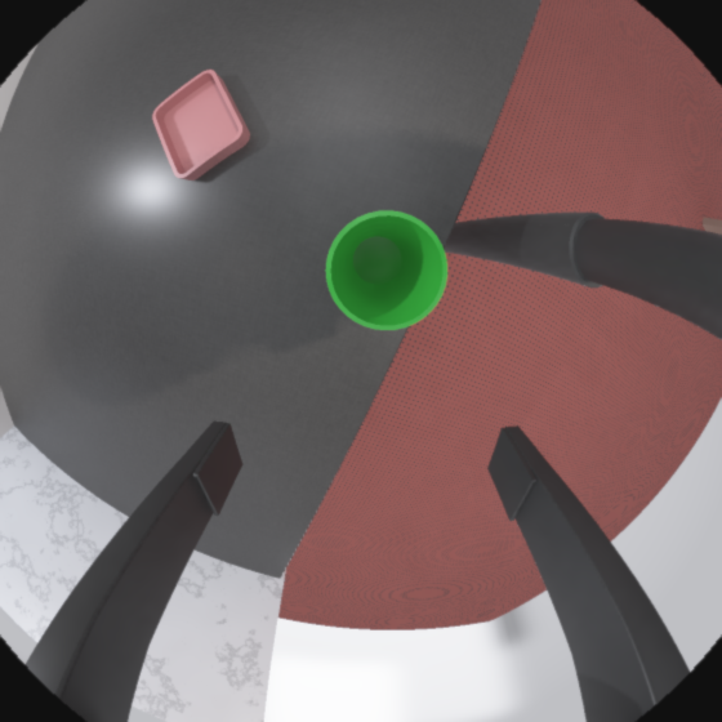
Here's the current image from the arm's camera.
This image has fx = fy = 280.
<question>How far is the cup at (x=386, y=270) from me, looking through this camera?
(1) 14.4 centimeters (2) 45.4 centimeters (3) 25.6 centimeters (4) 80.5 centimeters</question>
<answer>3</answer>
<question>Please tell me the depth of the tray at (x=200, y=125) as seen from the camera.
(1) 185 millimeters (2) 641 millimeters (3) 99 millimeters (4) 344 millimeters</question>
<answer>1</answer>
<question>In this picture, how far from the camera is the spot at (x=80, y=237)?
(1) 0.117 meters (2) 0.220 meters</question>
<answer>2</answer>
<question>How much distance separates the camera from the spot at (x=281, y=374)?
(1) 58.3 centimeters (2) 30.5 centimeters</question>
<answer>2</answer>
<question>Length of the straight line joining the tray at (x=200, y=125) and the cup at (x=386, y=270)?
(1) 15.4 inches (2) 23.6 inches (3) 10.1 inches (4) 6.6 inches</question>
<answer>3</answer>
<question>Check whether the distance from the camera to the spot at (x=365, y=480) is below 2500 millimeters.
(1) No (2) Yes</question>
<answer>2</answer>
